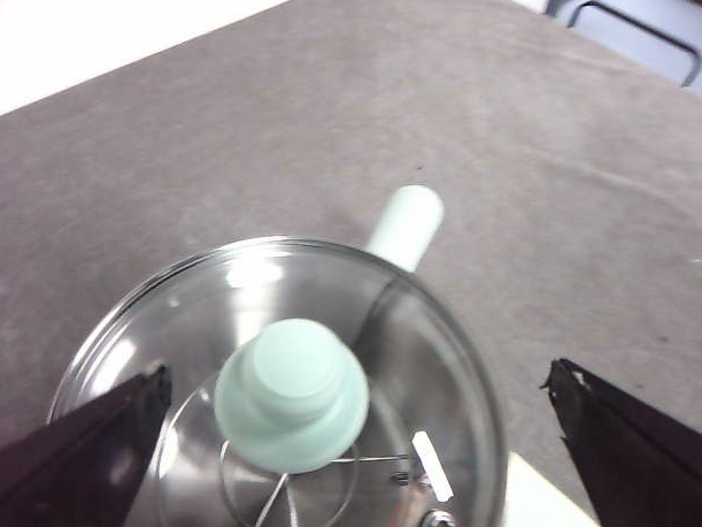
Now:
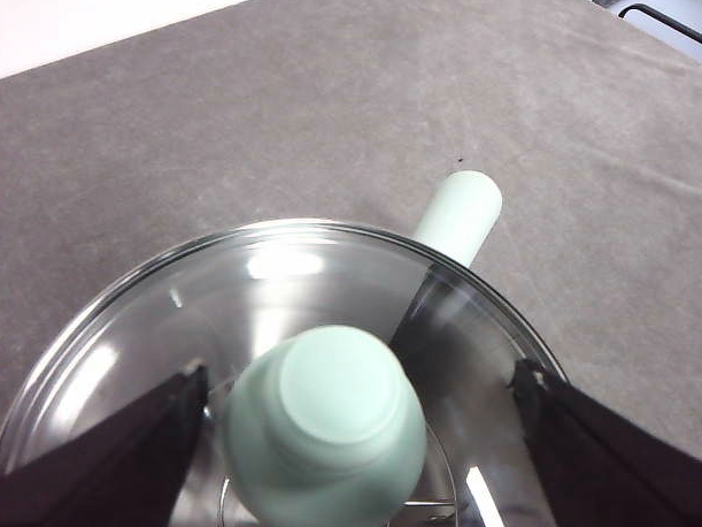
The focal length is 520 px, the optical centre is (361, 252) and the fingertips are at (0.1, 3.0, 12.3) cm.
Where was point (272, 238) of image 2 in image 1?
[247, 255]
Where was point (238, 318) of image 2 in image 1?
[223, 319]
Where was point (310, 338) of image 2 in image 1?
[274, 329]
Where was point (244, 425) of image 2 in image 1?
[231, 395]
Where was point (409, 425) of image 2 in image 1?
[348, 383]
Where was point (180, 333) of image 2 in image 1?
[179, 333]
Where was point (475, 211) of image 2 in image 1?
[414, 221]
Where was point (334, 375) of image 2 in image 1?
[292, 353]
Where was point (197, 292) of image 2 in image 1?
[189, 301]
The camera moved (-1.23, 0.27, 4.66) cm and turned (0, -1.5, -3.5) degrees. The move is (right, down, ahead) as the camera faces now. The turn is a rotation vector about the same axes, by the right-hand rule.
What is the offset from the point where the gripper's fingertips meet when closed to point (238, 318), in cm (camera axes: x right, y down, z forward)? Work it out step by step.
Match in image 1: (223, 319)
Lens distortion: small
Corrected for the turn = (223, 319) rotated by (0, 1.5, 3.5) degrees = (234, 310)
Parallax in y = 310 − 318 = -8 px, too small to triangulate
Depth by eye ≈ 17.3 cm
Right of the camera = (x − centre x) × depth / focal length = (238 − 361) × 17.3 / 520 = -4.1 cm
Down from the camera = (y − centre y) × depth / focal length = (318 − 252) × 17.3 / 520 = 2.2 cm
Offset = (right, down, depth) − fingertips = (-4.1, 2.2, 17.3) − (0.1, 3.0, 12.3) = (-4.2, -0.8, 5.0) cm
Between the fingers? no
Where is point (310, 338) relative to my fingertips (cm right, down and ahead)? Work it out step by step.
Match in image 1: (274, 329)
Lens distortion: small
Corrected for the turn = (274, 329) rotated by (0, 1.5, 3.5) degrees = (283, 324)
Parallax in x = 283 − 310 = -27 px
Pixels from centre = 283 − 361 = -78 px
Depth = (focal length × move right − pixels from centre × move ahead) / parallax = (520 × (-1.23) − (-78) × 4.66) / (-27) = (-639.6 − (-363.48)) / (-27) = -276.12 / (-27) = 10.2 cm
Right of the camera = (x − centre x) × depth / focal length = (310 − 361) × 10.2 / 520 = -1.0 cm
Down from the camera = (y − centre y) × depth / focal length = (338 − 252) × 10.2 / 520 = 1.7 cm
Offset = (right, down, depth) − fingertips = (-1.0, 1.7, 10.2) − (0.1, 3.0, 12.3) = (-1.1, -1.3, -2.1) cm
Between the fingers? no
